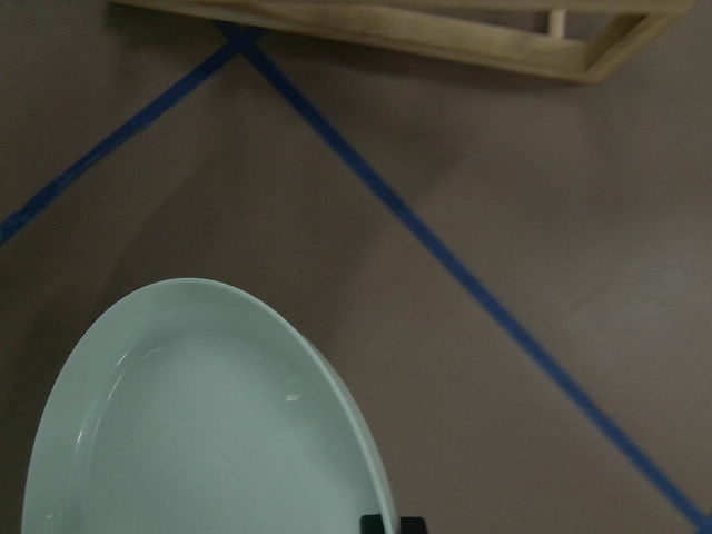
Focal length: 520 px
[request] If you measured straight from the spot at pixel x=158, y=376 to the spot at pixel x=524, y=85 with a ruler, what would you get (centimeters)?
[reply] About 26.9 centimeters.
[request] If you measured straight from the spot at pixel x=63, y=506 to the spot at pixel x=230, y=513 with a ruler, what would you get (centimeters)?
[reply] About 8.6 centimeters.
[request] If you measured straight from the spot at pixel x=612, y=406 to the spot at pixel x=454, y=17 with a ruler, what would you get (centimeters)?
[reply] About 25.2 centimeters.
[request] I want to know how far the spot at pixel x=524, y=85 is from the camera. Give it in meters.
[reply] About 0.323 meters.
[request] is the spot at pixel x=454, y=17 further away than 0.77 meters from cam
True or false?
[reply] False.
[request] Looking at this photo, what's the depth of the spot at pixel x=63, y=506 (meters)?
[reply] About 0.226 meters.
